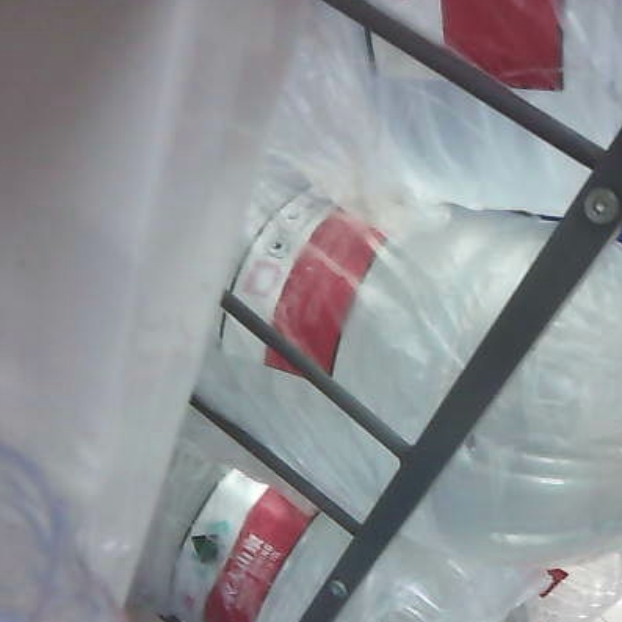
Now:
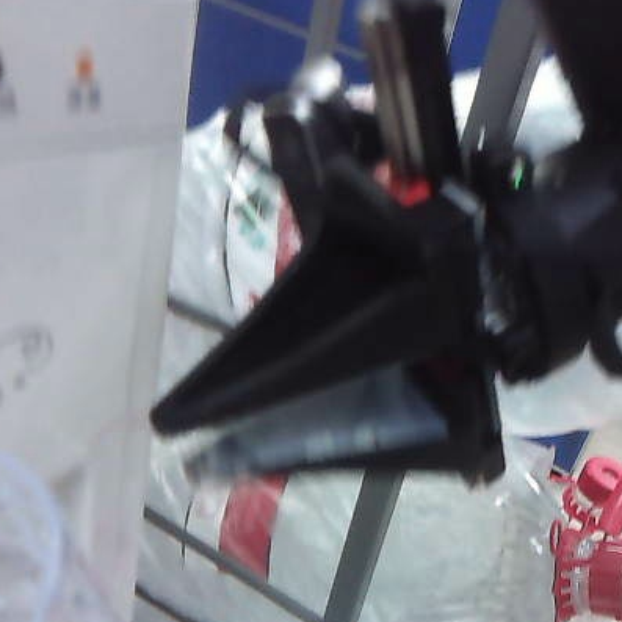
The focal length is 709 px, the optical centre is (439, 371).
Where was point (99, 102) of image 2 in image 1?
out of view
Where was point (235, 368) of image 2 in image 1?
moved
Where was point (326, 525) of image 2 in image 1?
[421, 330]
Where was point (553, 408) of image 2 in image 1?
out of view
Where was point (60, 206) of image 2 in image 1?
out of view
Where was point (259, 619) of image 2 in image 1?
[310, 431]
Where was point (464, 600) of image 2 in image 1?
[587, 457]
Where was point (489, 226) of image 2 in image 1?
out of view
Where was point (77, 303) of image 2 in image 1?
out of view
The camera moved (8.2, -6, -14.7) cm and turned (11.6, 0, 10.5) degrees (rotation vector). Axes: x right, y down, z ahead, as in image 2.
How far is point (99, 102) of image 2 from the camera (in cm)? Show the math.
In image 1: out of view, so can't triangulate
Depth by eye ≈ 18.0 cm
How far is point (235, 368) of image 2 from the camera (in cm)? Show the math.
In image 1: it moved, so can't triangulate
Depth by eye ≈ 18.3 cm
